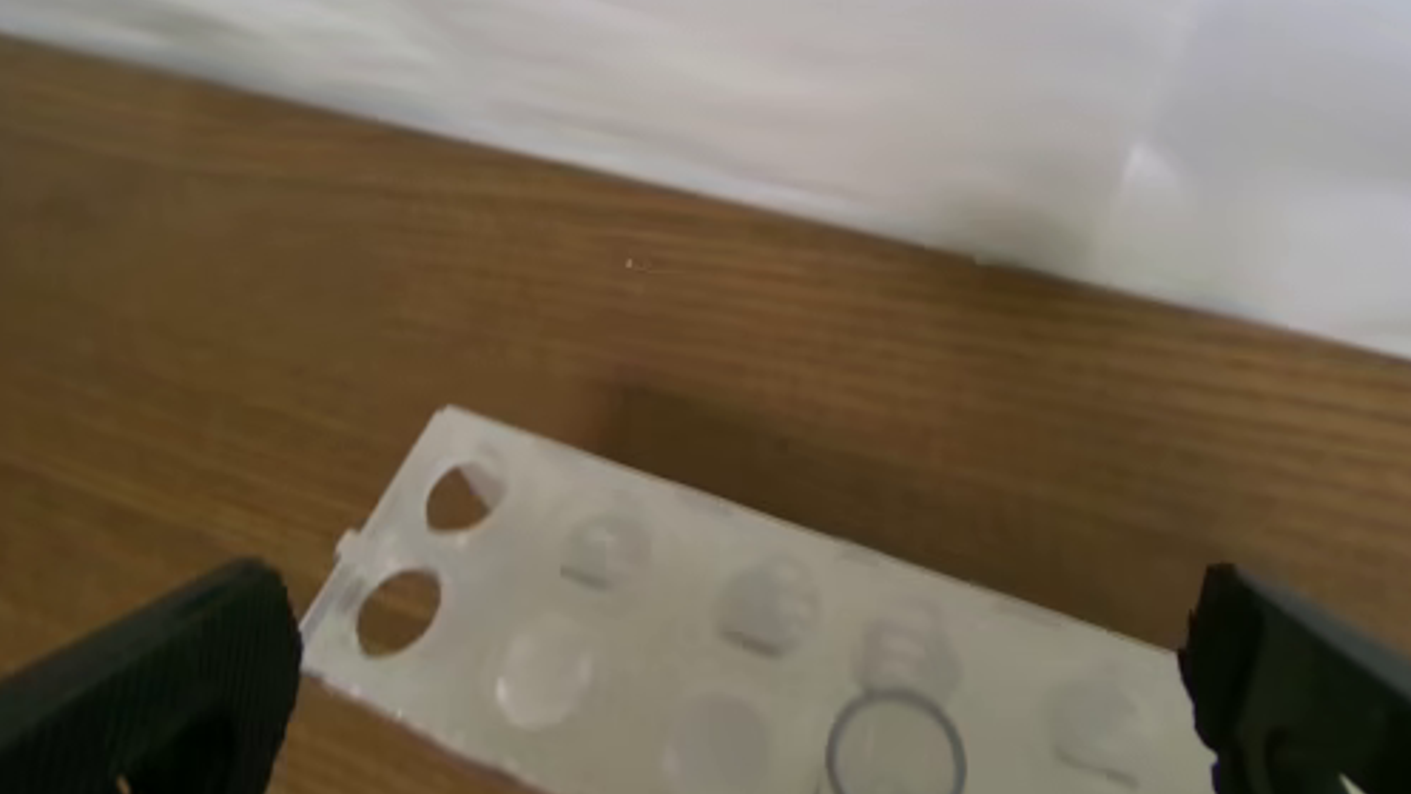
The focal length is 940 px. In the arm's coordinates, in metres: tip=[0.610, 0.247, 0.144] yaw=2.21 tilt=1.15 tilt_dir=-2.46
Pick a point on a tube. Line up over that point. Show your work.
Tube: pixel (891, 761)
Spot straight below the gripper: (769, 762)
Offset right in the image: about 0.019 m
Offset up in the image: about -0.001 m
Image right, in the arm's axes = (cos(yaw), sin(yaw)) = (cos(2.21), sin(2.21)) = (-0.597, 0.803)
Image up, in the arm's axes = (-sin(yaw), cos(yaw)) = (-0.803, -0.597)
Move = offset right * image right + offset up * image up = 0.019 * (-0.597, 0.803) + (-0.001) * (-0.803, -0.597) = (-0.011, 0.016) m
New position = tip + move = (0.610, 0.247) + (-0.011, 0.016) = (0.599, 0.263) m
Length of the move = sqrt((-0.011)^2 + 0.016^2) = 0.019 m
Lined up already (within 0.02 m)? 0.019 < 0.02, so yes
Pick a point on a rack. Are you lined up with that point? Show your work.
Rack: pixel (601, 624)
Spot straight below the gripper: (769, 762)
Offset right in the image: about -0.029 m
Offset up in the image: about 0.021 m
Image right, in the arm's axes = (cos(yaw), sin(yaw)) = (cos(2.21), sin(2.21)) = (-0.597, 0.803)
Image up, in the arm's axes = (-sin(yaw), cos(yaw)) = (-0.803, -0.597)
Move = offset right * image right + offset up * image up = -0.029 * (-0.597, 0.803) + 0.021 * (-0.803, -0.597) = (0.000, -0.036) m
New position = tip + move = (0.610, 0.247) + (0.000, -0.036) = (0.610, 0.211) m
Length of the move = sqrt(0.000^2 + (-0.036)^2) = 0.036 m
Lined up (within 0.02 m)? 0.036 >= 0.02, so no
